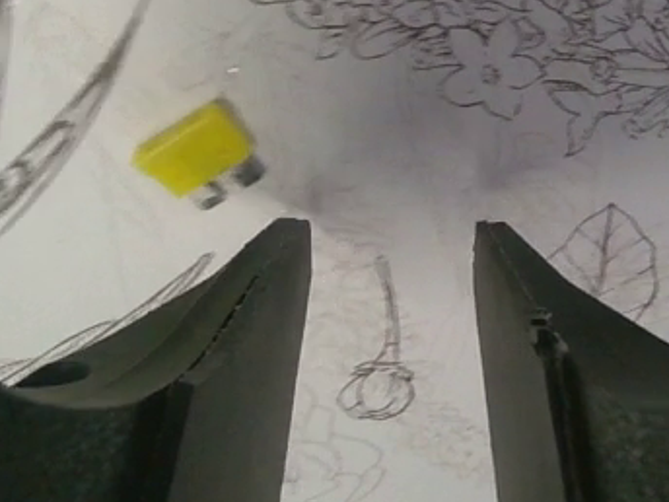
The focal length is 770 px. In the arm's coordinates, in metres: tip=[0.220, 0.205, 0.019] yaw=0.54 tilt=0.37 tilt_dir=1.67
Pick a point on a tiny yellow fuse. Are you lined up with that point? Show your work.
Tiny yellow fuse: pixel (199, 154)
Where the gripper would land: (365, 198)
Gap right in the image ≈ -0.032 m
Gap up in the image ≈ 0.015 m
Image right, in the arm's axes = (cos(yaw), sin(yaw)) = (cos(0.54), sin(0.54)) = (0.858, 0.514)
Image up, in the arm's axes = (-sin(yaw), cos(yaw)) = (-0.514, 0.858)
Move = gap right × image right + gap up × image up = -0.032 × (0.858, 0.514) + 0.015 × (-0.514, 0.858) = (-0.035, -0.004) m
New position = tip + move = (0.220, 0.205) + (-0.035, -0.004) = (0.185, 0.201) m
Length of the move = √((-0.035)² + (-0.004)²) = 0.035 m
Lined up (within 0.02 m)? 0.035 ≥ 0.02, so no
